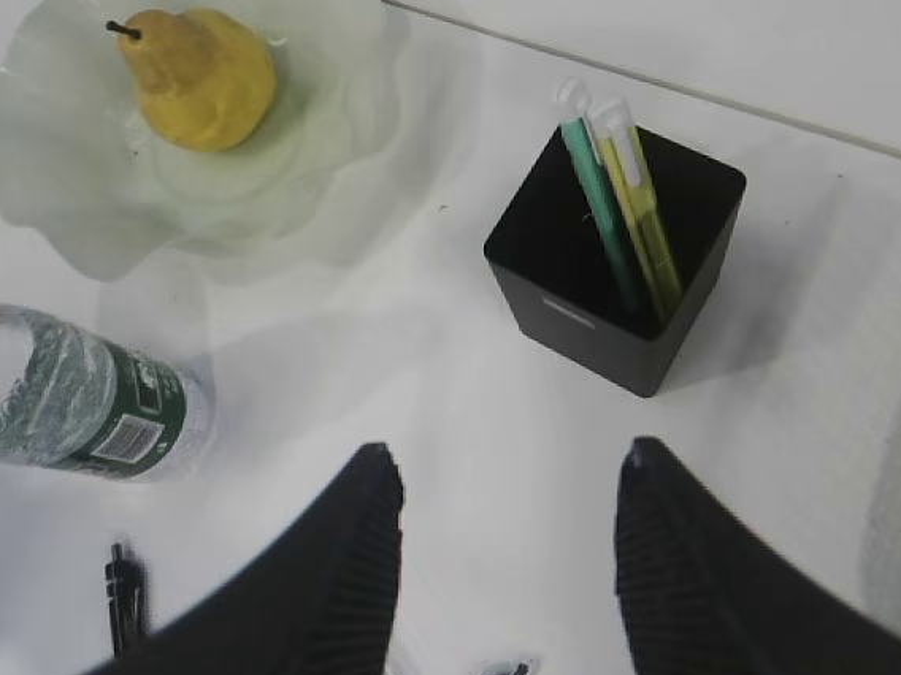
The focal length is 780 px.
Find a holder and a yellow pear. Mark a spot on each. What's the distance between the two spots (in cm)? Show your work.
Holder: at (543, 249), depth ≈ 32.8 cm
Yellow pear: at (205, 75), depth ≈ 39.5 cm
Gap in the image plane ≈ 19.1 cm
Depth gap = 39.5 - 32.8 = 6.7 cm
Total distance = sqrt(gap in the image plane^2 + depth gap^2) = sqrt(19.1^2 + 6.7^2) = 20.2 cm
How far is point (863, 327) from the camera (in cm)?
35.8
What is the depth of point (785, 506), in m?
0.341
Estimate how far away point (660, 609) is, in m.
0.093
